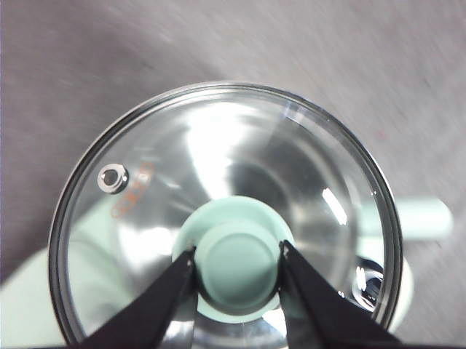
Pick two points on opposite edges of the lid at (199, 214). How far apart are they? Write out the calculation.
Real span ≈ 15.8 cm
Opposite edges: (55, 214), (395, 214)
Apparent span = 395 - 55 = 340 px
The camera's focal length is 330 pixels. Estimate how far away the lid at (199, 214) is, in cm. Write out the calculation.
Depth = focal length × real span / apparent span = 330 × 15.8 / 340 = 15.3 cm
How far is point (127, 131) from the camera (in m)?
0.156
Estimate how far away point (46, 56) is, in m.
0.350
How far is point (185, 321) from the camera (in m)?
0.100
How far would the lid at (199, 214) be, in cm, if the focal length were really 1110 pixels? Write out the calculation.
Depth = focal length × real span / apparent span = 1110 × 15.8 / 340 = 51.6 cm
